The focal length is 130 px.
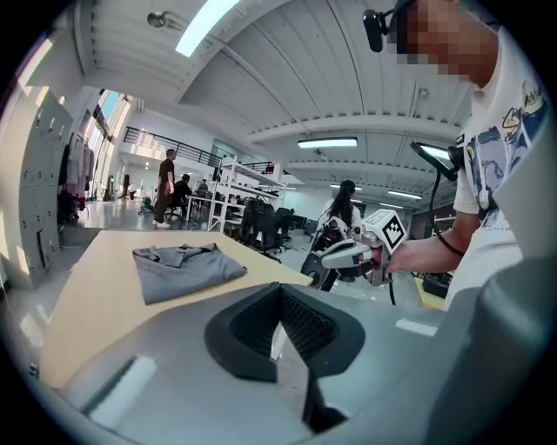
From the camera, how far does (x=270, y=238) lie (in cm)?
225.6

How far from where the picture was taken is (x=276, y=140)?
10.079 feet

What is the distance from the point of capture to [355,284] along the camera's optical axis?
2.140 meters

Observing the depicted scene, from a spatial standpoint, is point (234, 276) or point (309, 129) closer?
point (234, 276)

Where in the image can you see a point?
(279, 292)

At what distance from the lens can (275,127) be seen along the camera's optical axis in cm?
253.8

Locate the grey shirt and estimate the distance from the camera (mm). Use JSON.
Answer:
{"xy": [180, 268], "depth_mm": 448}

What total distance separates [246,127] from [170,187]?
2.182m

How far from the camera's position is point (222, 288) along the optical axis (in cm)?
43.1

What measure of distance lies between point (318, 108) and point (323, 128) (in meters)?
0.350

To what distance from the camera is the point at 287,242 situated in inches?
176.67

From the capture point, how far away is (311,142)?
2.274 m

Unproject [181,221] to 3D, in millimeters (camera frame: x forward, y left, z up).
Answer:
(3220, 2669, -38)

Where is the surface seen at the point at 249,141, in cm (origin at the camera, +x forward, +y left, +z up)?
(303.7, 70.0, 202.0)

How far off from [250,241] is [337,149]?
9.759ft

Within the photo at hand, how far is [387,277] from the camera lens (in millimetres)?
239

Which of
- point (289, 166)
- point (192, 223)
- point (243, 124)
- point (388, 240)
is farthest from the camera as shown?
point (289, 166)

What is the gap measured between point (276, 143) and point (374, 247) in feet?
12.178

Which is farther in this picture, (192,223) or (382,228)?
(192,223)
